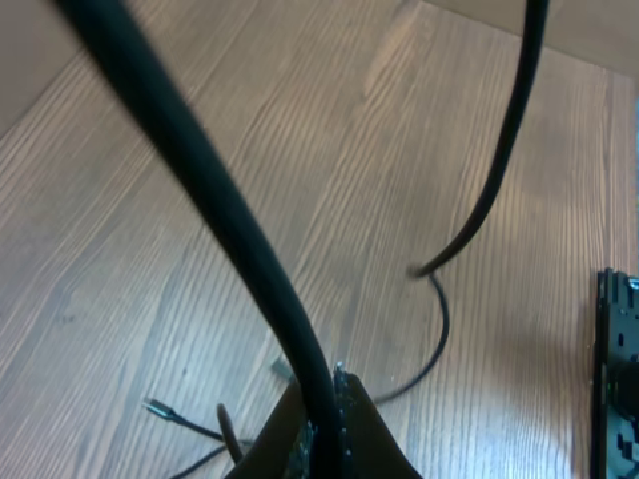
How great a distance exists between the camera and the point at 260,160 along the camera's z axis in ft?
1.820

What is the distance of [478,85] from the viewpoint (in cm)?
67.1

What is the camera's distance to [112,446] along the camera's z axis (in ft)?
1.310

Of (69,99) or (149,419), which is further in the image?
(69,99)

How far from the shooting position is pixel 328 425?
7.4cm

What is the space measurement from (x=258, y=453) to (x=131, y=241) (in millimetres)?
471

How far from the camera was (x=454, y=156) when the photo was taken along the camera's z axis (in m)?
0.602

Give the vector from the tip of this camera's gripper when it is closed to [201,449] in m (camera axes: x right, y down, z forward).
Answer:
(-0.112, 0.163, 0.312)

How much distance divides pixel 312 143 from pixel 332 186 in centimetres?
7.1

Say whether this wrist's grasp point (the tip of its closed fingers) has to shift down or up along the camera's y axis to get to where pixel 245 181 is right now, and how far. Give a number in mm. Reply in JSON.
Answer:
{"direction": "up", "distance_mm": 105}

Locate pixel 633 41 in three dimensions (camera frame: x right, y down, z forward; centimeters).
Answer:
(51.2, -32.3, 68.4)

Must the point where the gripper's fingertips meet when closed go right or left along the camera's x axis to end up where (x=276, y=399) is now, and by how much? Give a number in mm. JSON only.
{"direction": "left", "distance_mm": 45}

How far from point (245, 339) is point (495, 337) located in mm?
284

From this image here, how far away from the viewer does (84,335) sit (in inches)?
17.20

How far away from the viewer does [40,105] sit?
0.544 meters

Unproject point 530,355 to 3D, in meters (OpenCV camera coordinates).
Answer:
(0.244, 0.135, 0.490)

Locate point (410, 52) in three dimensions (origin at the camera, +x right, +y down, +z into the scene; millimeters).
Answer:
(145, -297, 681)

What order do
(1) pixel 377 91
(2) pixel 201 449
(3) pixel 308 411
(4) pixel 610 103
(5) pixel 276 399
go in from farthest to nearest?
(4) pixel 610 103, (1) pixel 377 91, (5) pixel 276 399, (2) pixel 201 449, (3) pixel 308 411

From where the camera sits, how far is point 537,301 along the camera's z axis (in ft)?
1.713

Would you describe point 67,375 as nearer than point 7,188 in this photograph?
Yes

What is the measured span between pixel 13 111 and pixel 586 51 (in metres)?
0.862

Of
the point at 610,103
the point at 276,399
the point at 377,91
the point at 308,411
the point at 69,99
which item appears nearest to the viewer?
the point at 308,411

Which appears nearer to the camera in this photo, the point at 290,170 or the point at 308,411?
the point at 308,411

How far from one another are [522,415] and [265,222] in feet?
1.178

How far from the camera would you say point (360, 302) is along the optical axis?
49.1cm

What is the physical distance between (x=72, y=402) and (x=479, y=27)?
2.608 feet

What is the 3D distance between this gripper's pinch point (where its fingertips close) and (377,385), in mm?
382
